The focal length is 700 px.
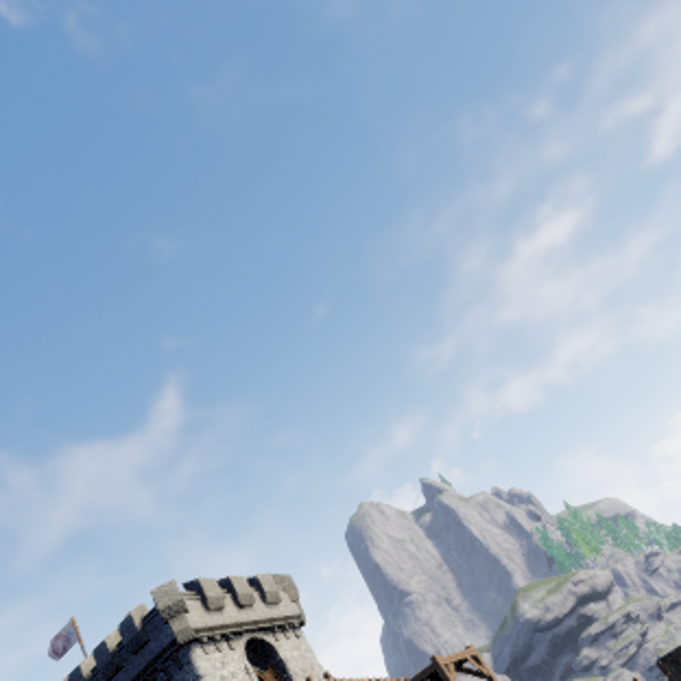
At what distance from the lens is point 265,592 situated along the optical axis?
40.2 m

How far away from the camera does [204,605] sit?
118 ft

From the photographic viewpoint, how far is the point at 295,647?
39896 millimetres

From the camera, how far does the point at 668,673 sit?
26132 millimetres

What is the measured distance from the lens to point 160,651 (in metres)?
34.0

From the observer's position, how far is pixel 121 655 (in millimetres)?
35413
